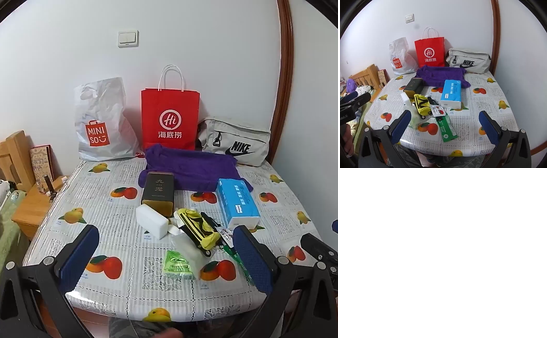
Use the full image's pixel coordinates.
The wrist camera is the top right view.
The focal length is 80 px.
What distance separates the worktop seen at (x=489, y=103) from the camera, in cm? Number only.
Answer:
36.6
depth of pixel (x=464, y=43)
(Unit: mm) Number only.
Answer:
636
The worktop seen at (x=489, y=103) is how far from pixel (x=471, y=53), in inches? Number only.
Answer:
16.0
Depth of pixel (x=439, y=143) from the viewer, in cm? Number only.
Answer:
23.4
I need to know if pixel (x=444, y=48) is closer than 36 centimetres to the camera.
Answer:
No
